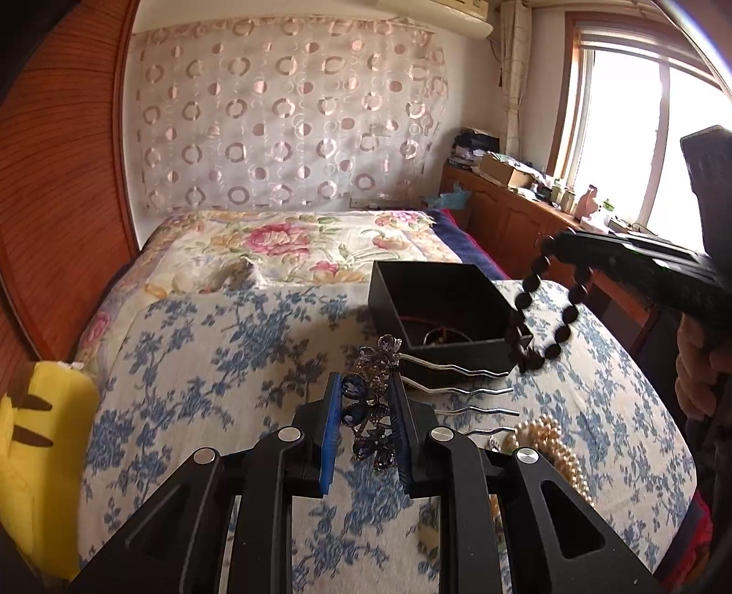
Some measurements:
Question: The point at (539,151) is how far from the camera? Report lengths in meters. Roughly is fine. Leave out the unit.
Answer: 1.5

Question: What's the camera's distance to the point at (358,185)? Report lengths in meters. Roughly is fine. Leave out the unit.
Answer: 2.0

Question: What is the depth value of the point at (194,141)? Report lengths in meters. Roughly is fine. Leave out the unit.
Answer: 1.4

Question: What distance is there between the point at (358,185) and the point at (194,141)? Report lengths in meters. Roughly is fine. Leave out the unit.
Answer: 1.3

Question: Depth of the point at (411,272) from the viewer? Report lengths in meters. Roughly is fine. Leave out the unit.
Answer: 0.3

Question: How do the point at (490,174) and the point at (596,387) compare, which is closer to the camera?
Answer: point at (596,387)

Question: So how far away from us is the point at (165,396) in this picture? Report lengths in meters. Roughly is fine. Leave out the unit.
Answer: 0.2

